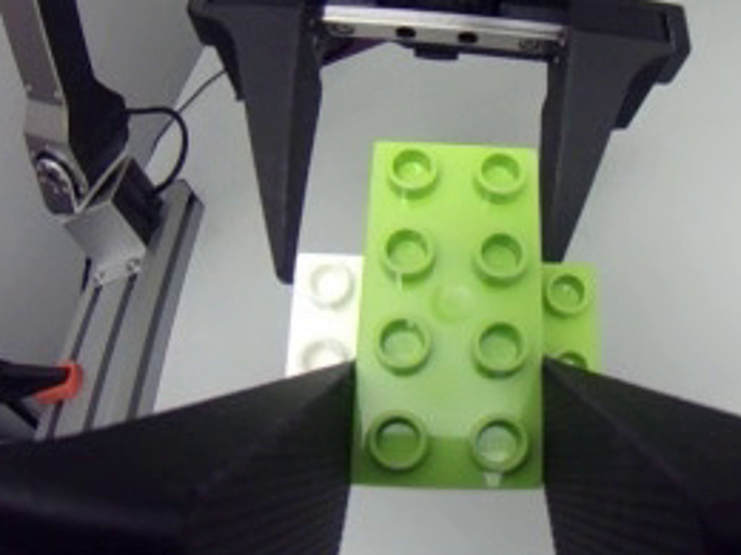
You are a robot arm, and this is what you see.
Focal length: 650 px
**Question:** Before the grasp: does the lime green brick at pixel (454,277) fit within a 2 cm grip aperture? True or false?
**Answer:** False

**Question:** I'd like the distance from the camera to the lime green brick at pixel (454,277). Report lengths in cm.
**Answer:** About 11.9 cm

